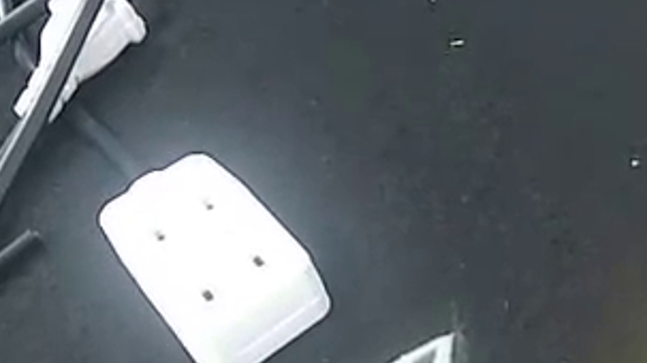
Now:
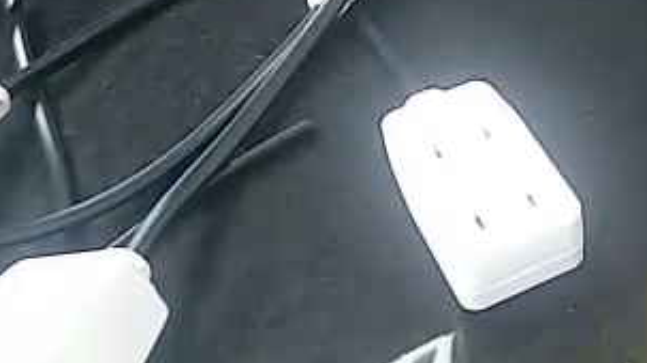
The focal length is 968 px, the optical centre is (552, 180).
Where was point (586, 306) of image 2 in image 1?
[343, 352]
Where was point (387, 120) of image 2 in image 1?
[105, 212]
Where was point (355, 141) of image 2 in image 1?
[84, 242]
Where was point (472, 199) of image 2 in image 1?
[200, 274]
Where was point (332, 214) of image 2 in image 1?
[68, 322]
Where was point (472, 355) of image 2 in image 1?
out of view
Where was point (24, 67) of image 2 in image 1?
out of view
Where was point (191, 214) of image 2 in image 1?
out of view
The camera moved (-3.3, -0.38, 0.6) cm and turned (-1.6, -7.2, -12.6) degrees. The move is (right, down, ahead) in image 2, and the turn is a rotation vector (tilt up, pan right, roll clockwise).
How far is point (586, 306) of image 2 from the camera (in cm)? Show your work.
Same point in image 1: (343, 352)
Lens distortion: small
Corrected for the turn = (343, 352) rotated by (1.6, 7.2, 12.6) degrees = (439, 286)
Shift in x = 439 - 586 = -147 px
Pixels from centre = 439 - 552 = -113 px
Depth = (focal length * move right - pixels from centre * move ahead) / shift = (968 * (-3.3) - (-113) * 0.6) / (-147) = (-3194.4 - (-67.8)) / (-147) = -3126.6 / (-147) = 21.3 cm
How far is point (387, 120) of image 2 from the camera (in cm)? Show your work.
Same point in image 1: (105, 212)
Lens distortion: small
Corrected for the turn = (105, 212) rotated by (1.6, 7.2, 12.6) degrees = (250, 104)
Shift in x = 250 - 387 = -137 px
Pixels from centre = 250 - 552 = -302 px
Depth = (focal length * move right - pixels from centre * move ahead) / shift = (968 * (-3.3) - (-302) * 0.6) / (-137) = (-3194.4 - (-181.2)) / (-137) = -3013.2 / (-137) = 22.0 cm
